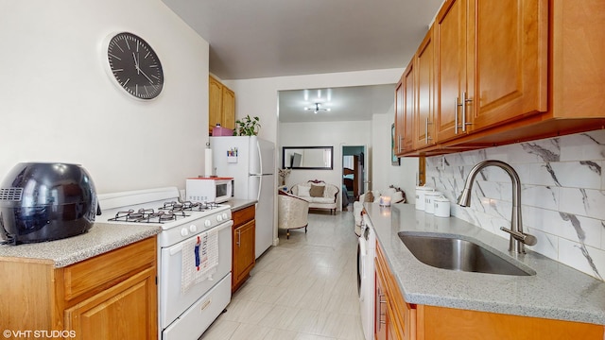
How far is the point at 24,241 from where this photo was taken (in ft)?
3.32

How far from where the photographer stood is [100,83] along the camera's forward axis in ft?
5.50

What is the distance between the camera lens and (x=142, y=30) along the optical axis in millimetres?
2008

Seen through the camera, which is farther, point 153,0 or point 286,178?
point 286,178

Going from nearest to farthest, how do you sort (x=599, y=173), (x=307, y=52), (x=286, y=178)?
(x=599, y=173)
(x=307, y=52)
(x=286, y=178)

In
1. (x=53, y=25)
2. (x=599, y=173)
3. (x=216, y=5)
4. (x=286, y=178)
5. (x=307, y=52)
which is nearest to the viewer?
(x=599, y=173)

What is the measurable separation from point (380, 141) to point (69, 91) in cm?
543

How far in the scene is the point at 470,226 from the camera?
5.44 feet

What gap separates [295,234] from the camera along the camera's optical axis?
4.57 meters

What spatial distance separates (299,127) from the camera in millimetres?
7309

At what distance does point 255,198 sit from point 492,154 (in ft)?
7.78

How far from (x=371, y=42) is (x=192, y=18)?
1880mm

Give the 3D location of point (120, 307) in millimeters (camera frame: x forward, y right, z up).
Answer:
(1176, -854, -645)

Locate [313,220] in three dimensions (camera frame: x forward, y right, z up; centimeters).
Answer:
(580, 25, -117)

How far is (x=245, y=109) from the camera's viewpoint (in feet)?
13.0

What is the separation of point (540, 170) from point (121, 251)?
192cm

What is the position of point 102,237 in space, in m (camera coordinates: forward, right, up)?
(1.15, -0.92, -0.31)

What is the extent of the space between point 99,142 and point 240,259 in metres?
1.51

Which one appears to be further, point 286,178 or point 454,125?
point 286,178

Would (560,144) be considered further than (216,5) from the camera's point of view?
No

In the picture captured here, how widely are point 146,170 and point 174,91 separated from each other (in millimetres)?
818

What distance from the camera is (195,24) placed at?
2.53 metres

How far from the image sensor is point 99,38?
1669mm
